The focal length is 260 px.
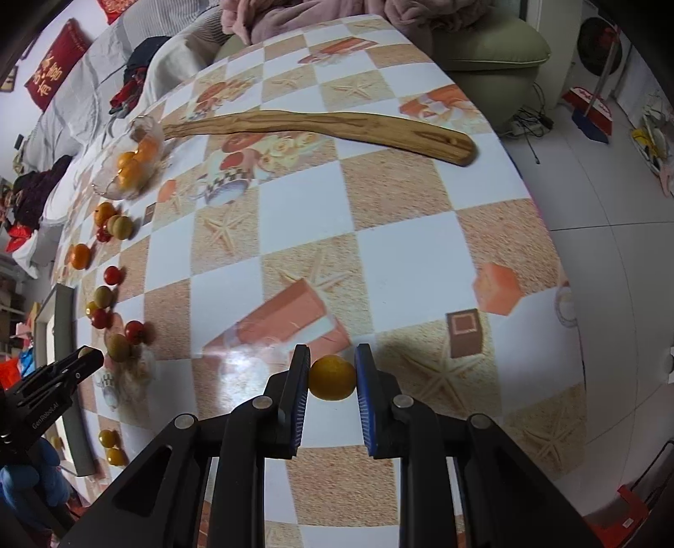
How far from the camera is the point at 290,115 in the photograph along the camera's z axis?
0.192 m

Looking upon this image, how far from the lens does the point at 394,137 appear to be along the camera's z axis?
160mm

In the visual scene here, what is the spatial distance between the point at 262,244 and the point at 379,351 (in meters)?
0.106

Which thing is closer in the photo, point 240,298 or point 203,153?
point 240,298

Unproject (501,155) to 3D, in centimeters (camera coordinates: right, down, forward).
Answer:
(12.7, -9.9, 14.4)

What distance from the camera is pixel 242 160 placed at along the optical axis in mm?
204

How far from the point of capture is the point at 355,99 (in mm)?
193

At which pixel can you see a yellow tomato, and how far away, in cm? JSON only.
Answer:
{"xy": [332, 377], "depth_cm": 10.7}

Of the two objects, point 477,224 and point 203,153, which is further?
point 203,153

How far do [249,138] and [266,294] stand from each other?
0.161 metres

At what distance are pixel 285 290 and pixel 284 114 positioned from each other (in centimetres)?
16.3

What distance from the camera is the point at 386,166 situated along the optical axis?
167 millimetres

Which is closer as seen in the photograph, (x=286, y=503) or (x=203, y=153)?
(x=286, y=503)

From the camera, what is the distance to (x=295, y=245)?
16.8 cm

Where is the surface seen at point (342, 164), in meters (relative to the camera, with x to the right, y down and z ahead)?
(0.009, -0.091, 0.176)

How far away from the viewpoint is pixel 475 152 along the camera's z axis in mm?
150

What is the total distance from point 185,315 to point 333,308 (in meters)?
0.118

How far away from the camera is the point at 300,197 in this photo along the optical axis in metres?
0.177
